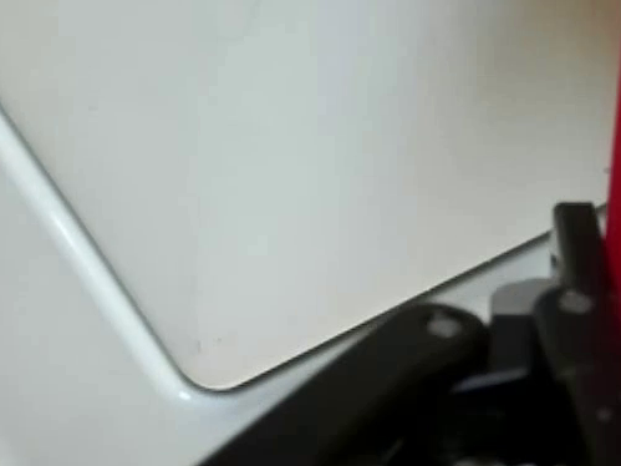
Compared with the spot at pixel (560, 356), is the spot at pixel (162, 25) farther from the camera? Format: JSON -> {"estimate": true}
Report the point-to-point distance between the spot at pixel (439, 358) and the spot at pixel (591, 110). [m] Format: JSON -> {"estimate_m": 0.145}
what is distance of the spot at pixel (127, 434) to the camera
[m] Format: JSON -> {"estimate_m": 0.318}
For this image, determine the depth of the spot at pixel (439, 358). [m] Format: JSON -> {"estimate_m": 0.114}
how far between the spot at pixel (44, 440) and the spot at pixel (560, 356)
[m] Format: JSON -> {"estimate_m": 0.253}
Depth estimate for the spot at pixel (591, 110), please. [m] Format: JSON -> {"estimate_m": 0.238}
